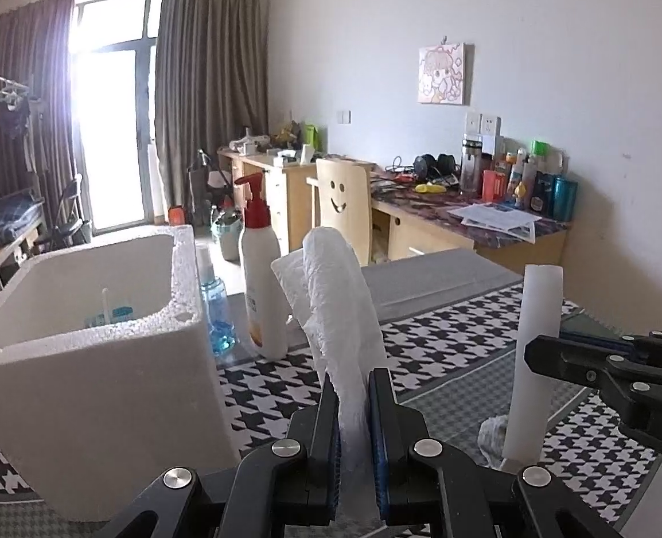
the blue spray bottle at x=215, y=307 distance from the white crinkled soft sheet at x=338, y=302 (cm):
27
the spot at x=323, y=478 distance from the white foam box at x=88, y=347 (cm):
12
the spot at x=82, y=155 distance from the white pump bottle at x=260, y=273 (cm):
354
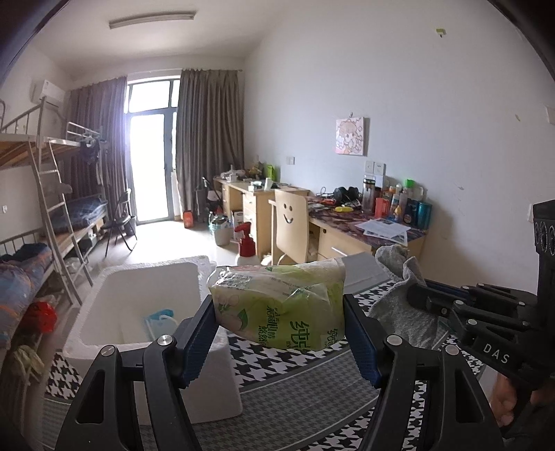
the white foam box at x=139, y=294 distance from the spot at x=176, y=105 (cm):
373
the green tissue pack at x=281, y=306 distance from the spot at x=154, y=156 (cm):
374
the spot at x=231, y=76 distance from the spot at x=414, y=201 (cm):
353
